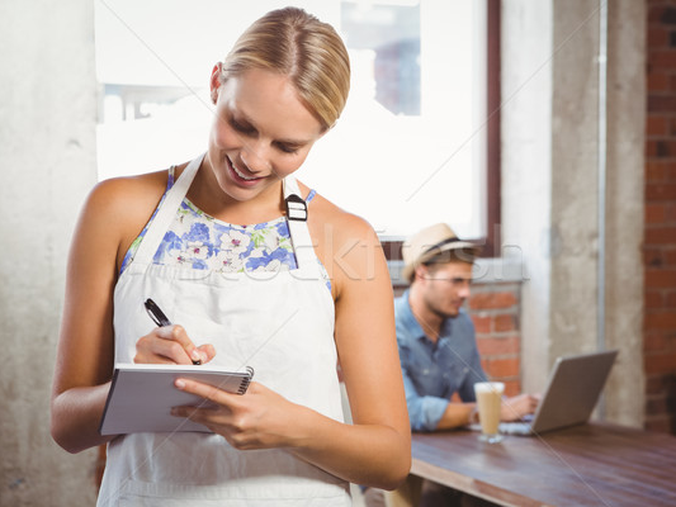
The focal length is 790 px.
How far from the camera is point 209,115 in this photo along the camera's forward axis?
257 centimetres

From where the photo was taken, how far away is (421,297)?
8.72 ft

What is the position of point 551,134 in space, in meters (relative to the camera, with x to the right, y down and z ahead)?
(0.82, -0.46, 3.03)

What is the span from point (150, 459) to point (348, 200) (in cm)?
176

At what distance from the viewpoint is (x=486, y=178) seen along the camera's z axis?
324cm

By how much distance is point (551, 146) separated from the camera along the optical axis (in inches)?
119

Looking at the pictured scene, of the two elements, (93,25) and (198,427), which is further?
(93,25)

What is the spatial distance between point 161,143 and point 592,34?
1709 mm

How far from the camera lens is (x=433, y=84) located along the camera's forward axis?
309cm

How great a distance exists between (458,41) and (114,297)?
7.77 ft

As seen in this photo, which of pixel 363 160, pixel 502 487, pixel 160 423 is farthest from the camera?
pixel 363 160

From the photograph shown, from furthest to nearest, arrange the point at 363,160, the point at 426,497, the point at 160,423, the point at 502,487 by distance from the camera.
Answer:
the point at 363,160 → the point at 426,497 → the point at 502,487 → the point at 160,423

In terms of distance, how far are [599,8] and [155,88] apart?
1.71 metres

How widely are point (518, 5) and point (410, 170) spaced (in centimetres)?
81

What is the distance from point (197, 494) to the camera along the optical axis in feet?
3.63

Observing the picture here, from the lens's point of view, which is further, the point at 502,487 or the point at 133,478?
the point at 502,487

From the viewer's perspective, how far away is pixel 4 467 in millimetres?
2331

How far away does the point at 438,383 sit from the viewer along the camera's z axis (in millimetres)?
2551

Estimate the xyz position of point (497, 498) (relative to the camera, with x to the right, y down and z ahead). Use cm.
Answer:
(33, 51, 164)

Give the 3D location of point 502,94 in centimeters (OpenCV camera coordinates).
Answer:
(67, -65, 320)

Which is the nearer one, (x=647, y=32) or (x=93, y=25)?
(x=93, y=25)

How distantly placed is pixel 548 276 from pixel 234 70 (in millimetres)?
2230

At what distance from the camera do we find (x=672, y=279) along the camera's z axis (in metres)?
3.27
